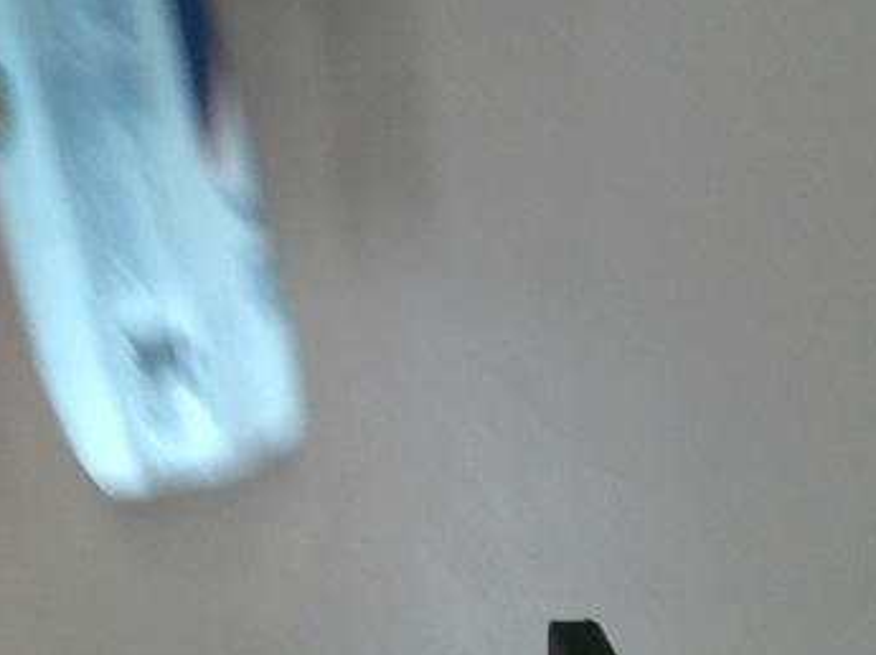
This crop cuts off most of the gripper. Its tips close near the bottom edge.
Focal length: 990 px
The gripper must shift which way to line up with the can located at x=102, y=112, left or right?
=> Going by the photo, left.
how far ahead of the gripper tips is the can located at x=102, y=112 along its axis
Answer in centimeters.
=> The can located at x=102, y=112: 10.5 centimeters.
